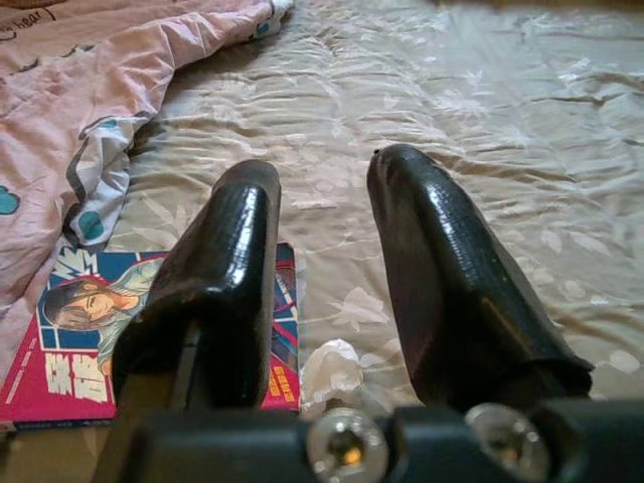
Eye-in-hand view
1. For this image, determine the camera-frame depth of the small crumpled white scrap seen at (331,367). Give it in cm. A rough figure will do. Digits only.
28
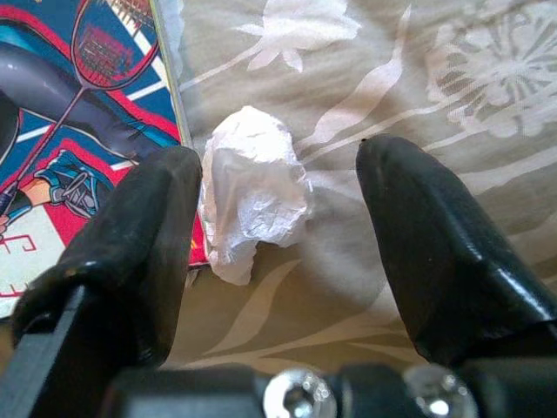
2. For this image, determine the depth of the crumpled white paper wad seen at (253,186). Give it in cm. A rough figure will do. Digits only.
10
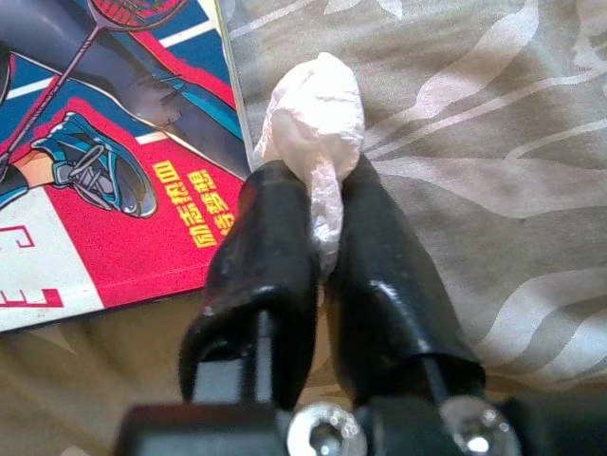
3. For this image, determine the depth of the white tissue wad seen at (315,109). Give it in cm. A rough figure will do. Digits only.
9
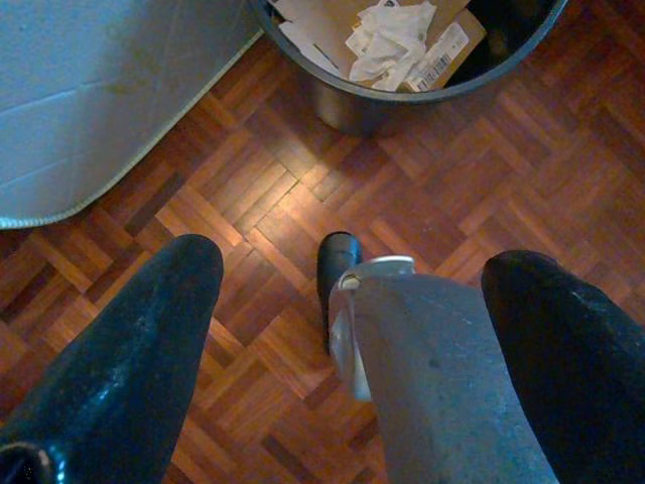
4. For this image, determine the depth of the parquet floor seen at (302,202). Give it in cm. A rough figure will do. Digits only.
62
